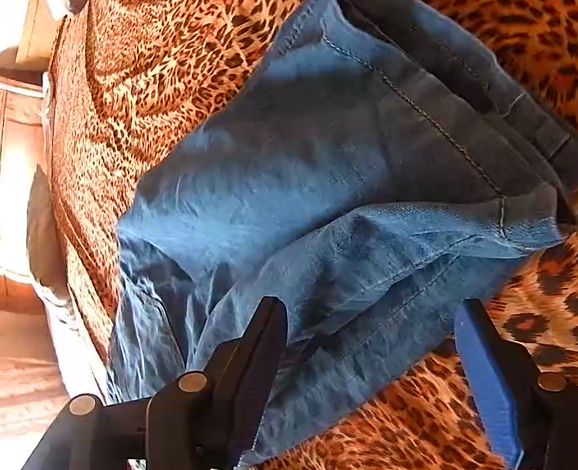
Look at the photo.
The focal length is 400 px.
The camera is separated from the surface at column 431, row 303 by 17 cm.
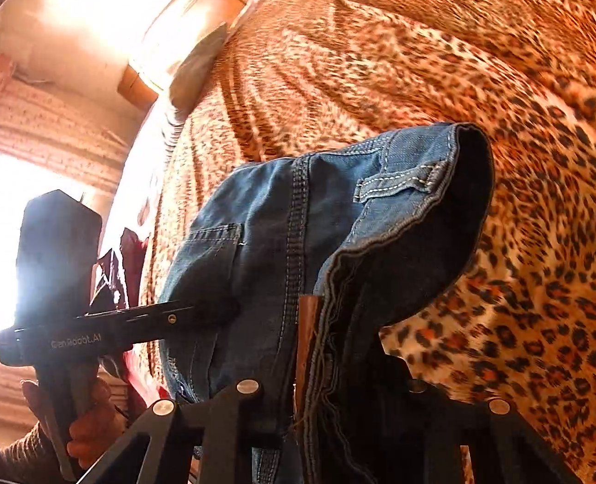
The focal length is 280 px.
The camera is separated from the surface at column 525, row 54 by 16 cm.
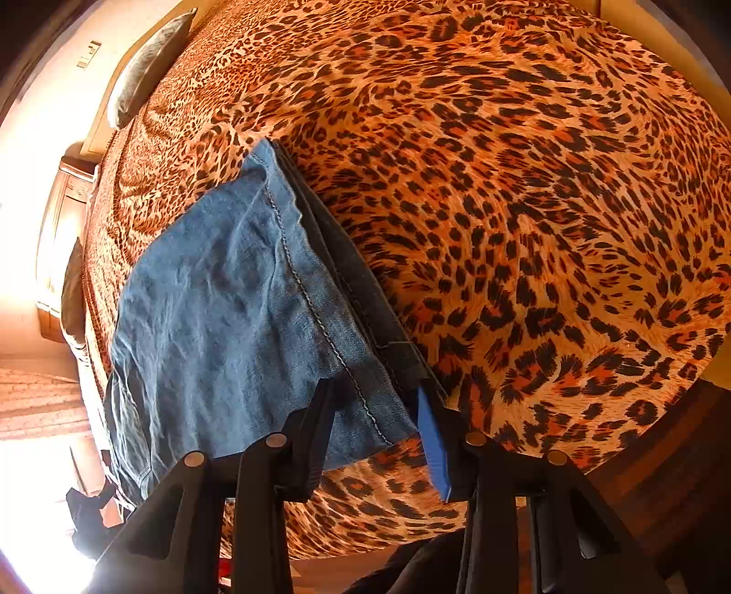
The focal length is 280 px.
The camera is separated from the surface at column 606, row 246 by 10 cm.
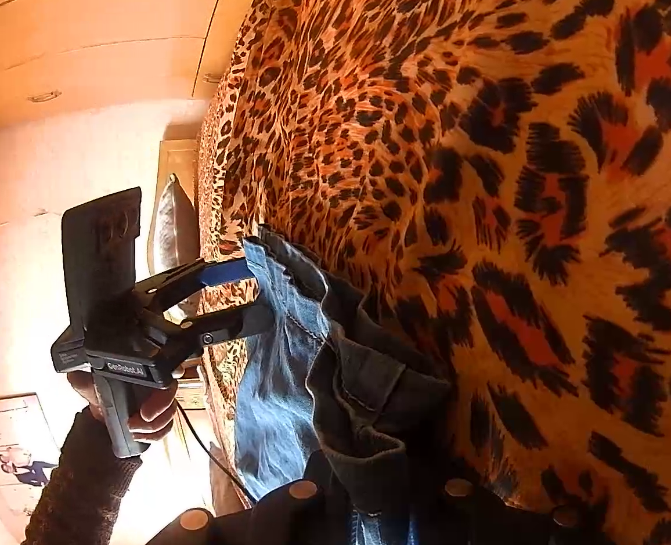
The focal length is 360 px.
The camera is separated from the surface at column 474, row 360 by 9 cm.
